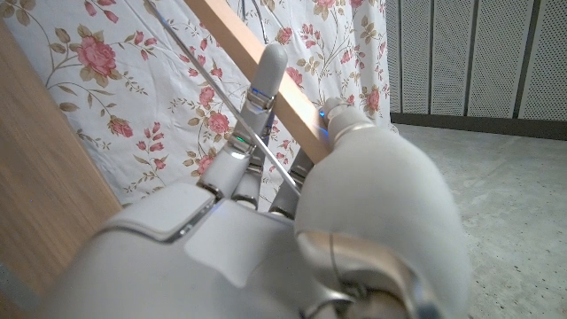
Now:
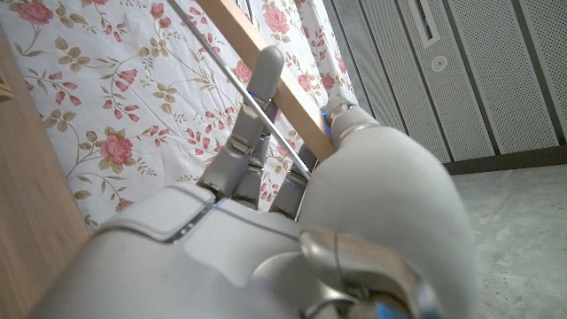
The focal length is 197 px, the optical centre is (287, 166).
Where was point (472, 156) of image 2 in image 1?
[487, 114]
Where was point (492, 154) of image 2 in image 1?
[508, 116]
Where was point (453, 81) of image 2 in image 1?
[509, 18]
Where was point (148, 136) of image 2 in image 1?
[132, 44]
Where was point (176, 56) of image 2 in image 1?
out of view
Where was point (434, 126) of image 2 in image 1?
[462, 72]
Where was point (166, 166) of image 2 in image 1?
[156, 85]
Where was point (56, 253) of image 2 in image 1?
[55, 171]
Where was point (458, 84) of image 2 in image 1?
[514, 23]
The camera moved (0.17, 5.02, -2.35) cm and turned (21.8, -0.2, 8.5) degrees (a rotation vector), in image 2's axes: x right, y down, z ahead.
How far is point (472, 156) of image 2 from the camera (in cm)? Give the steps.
Match in image 1: (487, 114)
Lens distortion: small
Corrected for the turn = (487, 114) rotated by (-21.8, 0.2, -8.5) degrees = (474, 162)
Shift in y = 162 - 156 = 6 px, too small to triangulate
Depth by eye ≈ 110.3 cm
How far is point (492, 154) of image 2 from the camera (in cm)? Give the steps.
Match in image 1: (508, 116)
Lens distortion: small
Corrected for the turn = (508, 116) rotated by (-21.8, 0.2, -8.5) degrees = (494, 161)
Shift in y = 161 - 154 = 7 px, too small to triangulate
Depth by eye ≈ 103.4 cm
